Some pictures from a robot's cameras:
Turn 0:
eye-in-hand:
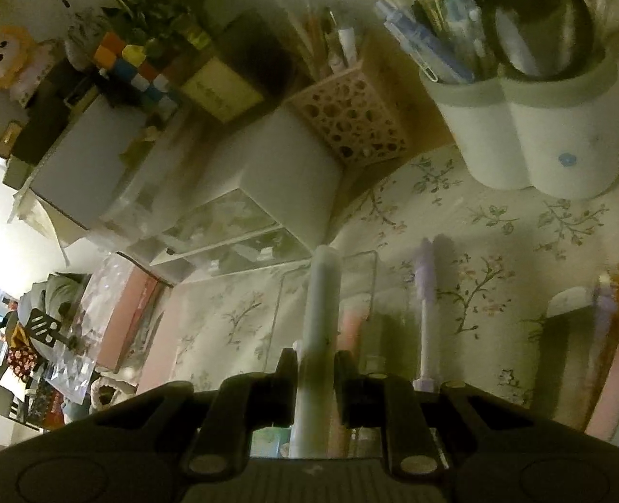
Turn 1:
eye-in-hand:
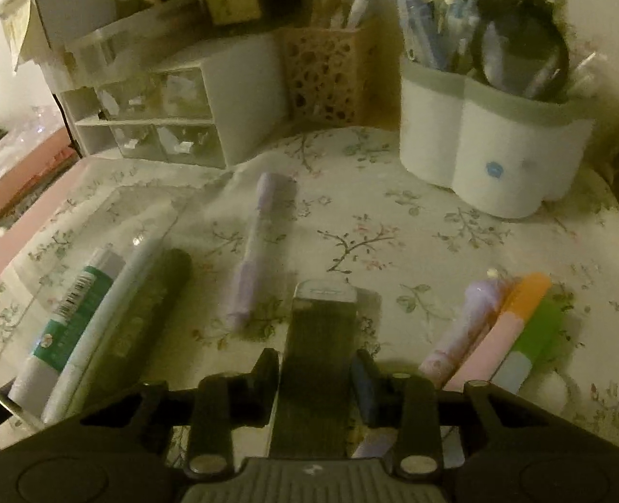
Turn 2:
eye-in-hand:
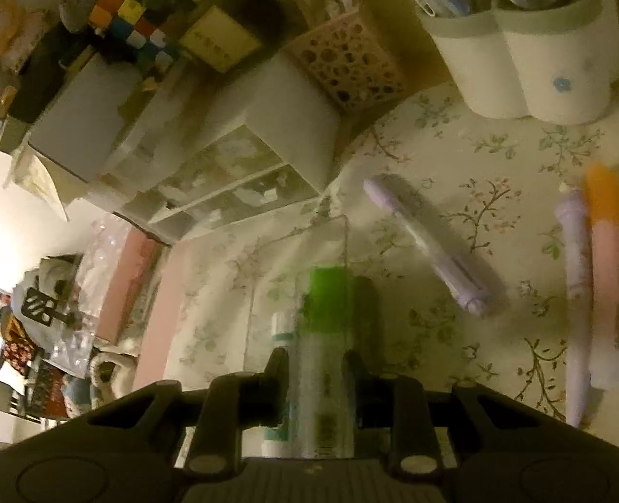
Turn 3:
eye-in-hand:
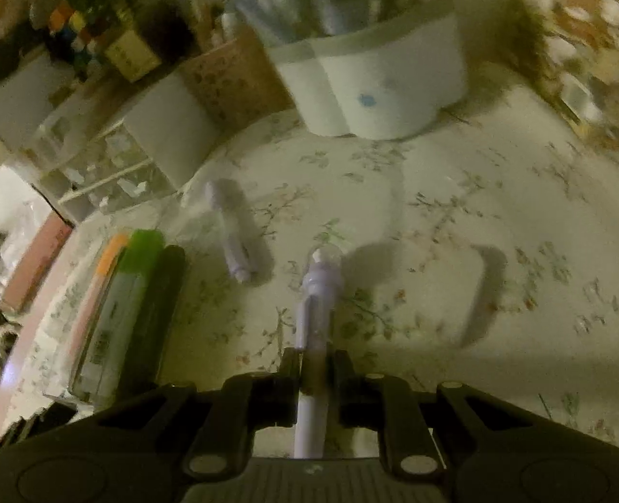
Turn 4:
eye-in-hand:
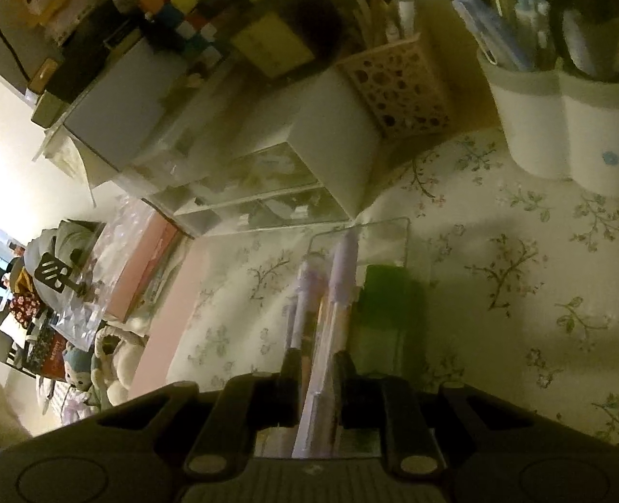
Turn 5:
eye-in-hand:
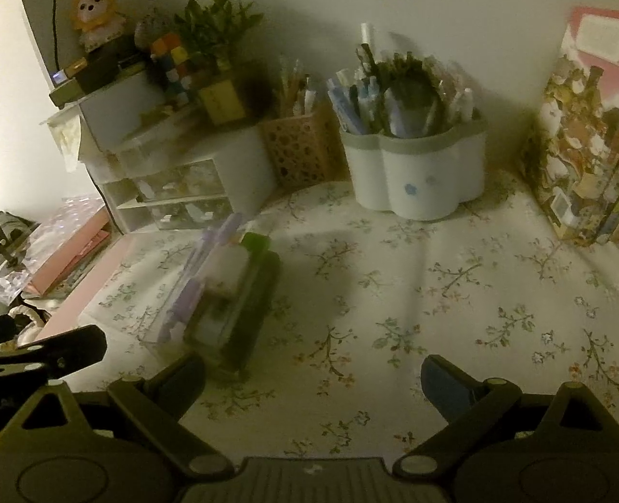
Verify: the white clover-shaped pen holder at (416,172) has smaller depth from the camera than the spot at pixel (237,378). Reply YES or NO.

NO.

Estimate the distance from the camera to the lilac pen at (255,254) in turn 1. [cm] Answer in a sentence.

The distance between the lens and the lilac pen at (255,254) in turn 1 is 21.2cm.

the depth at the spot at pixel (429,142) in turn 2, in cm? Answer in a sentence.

The camera sees the spot at pixel (429,142) in turn 2 at a depth of 24.2cm.

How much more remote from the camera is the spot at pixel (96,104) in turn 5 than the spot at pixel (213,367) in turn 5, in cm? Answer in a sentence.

Relative to the spot at pixel (213,367) in turn 5, the spot at pixel (96,104) in turn 5 is further back by 9.2cm.

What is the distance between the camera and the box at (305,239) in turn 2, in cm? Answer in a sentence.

Looking through the camera, the box at (305,239) in turn 2 is about 27.2cm away.

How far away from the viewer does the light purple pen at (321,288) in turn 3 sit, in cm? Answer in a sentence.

The light purple pen at (321,288) in turn 3 is at a depth of 16.7cm.

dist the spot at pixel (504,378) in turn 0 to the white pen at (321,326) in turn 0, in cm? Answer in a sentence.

The distance from the spot at pixel (504,378) in turn 0 to the white pen at (321,326) in turn 0 is 10.3cm.

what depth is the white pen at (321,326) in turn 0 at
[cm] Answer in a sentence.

Relative to the camera, the white pen at (321,326) in turn 0 sits at a depth of 13.2cm.

